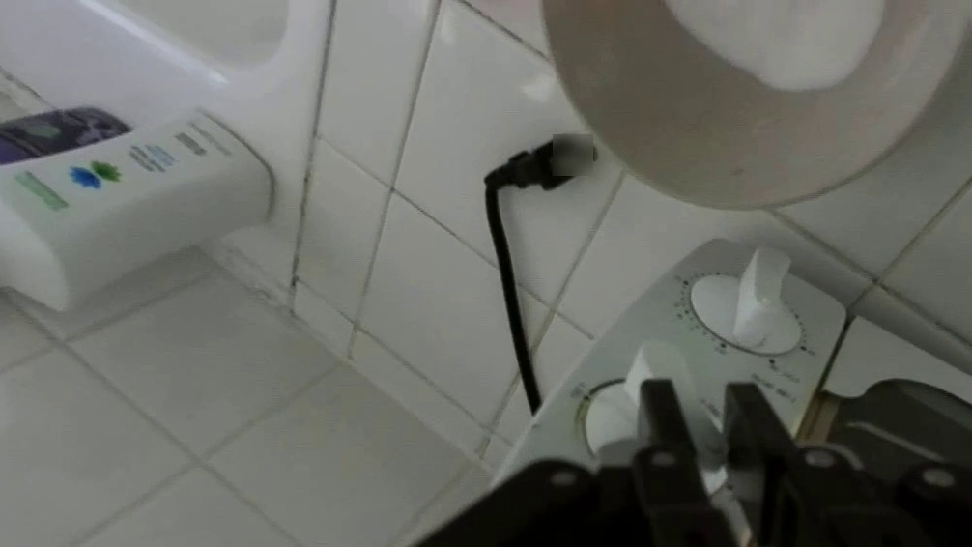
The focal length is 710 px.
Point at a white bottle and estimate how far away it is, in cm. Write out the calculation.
Pixel: (81, 214)
Edges: (88, 147), (122, 276)
Span in pixels = √((122 − 88)² + (276 − 147)²) = 133 px
True span ≈ 6.9 cm
Distance = focal length × true span ÷ span in pixels = 710 × 6.9 ÷ 133 = 36.8 cm
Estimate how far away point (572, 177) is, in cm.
31.2
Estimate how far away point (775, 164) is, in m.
0.233
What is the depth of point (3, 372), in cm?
38.7
